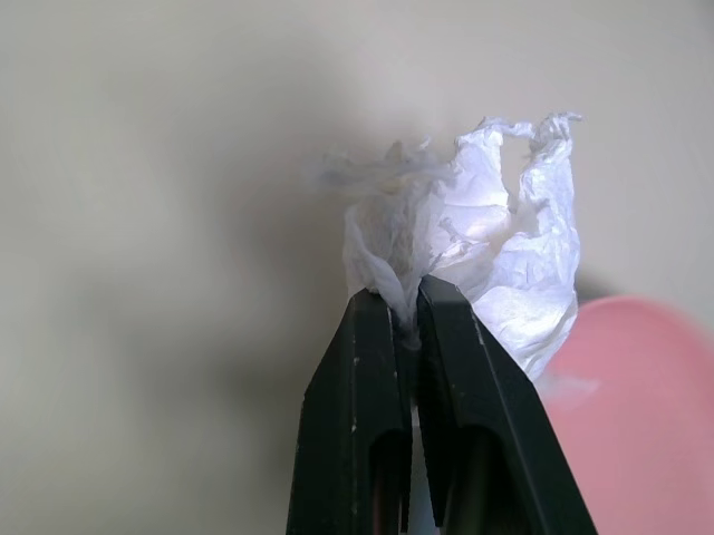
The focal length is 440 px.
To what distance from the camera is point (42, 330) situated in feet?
0.322

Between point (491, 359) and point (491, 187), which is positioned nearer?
point (491, 359)

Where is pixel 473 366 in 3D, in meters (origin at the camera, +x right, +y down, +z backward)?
(0.018, 0.015, -0.067)

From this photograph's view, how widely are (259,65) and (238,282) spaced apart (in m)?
0.068

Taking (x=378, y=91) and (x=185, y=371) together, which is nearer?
(x=185, y=371)

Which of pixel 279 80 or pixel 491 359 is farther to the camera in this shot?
pixel 279 80

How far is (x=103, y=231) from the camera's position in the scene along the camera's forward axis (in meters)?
0.107

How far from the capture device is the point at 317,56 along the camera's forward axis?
0.482 feet

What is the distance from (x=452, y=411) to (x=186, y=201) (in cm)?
9.0

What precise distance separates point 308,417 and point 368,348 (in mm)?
14

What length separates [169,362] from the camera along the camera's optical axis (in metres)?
0.109

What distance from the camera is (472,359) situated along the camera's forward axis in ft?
0.222

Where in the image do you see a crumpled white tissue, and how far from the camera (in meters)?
(480, 239), 0.108 meters

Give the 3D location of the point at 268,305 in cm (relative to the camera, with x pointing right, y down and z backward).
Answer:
(-2.3, 1.1, -12.2)

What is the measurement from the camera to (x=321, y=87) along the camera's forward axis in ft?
0.477

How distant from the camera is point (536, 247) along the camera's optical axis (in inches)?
4.32

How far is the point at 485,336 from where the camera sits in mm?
72

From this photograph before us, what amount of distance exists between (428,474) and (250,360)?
61 mm
